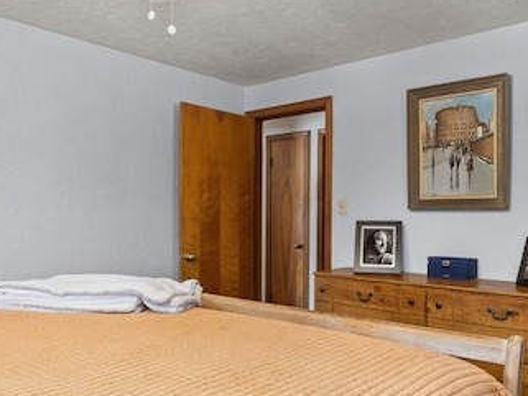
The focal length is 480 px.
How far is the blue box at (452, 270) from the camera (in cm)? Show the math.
Edges: (427, 267), (477, 269)
Actual span ≈ 28.9 cm
Span in pixels = √((477 - 427)² + (269 - 267)²) = 50 px
Depth = focal length × actual span / span in pixels = 480 × 28.9 / 50 = 277.4 cm
